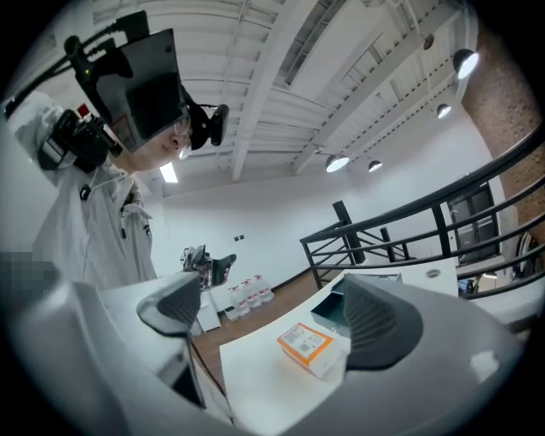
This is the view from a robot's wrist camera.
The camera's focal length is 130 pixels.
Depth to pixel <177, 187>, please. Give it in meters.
2.289 meters

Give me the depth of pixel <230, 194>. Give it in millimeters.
2713 millimeters

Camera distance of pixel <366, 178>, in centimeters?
410.8 centimeters

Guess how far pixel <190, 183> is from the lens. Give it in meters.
2.414 meters

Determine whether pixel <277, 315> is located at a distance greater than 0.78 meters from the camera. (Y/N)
Y

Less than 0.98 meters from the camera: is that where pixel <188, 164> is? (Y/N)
N

